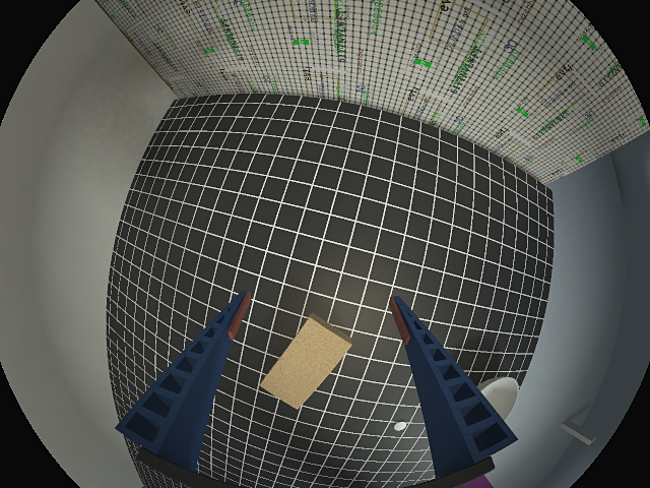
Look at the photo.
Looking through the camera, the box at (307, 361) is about 23 centimetres away.
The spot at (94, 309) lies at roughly 25 centimetres from the camera.
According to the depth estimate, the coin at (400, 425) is 23 centimetres from the camera.
